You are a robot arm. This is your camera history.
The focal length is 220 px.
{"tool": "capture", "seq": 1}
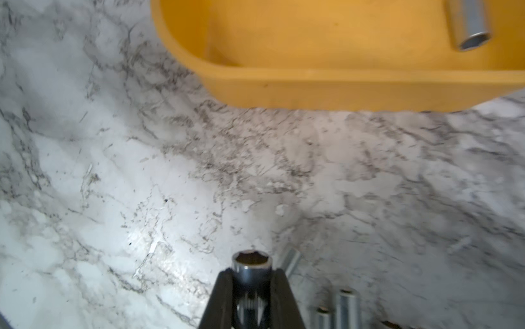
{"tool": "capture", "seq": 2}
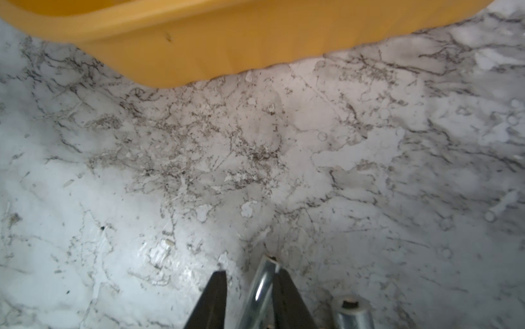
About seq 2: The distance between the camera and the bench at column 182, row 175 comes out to 4.8 inches.
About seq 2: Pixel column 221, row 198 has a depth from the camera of 4.7 inches.
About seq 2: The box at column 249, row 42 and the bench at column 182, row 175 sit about 2.9 inches from each other.
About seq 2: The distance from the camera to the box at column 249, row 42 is 3.6 inches.
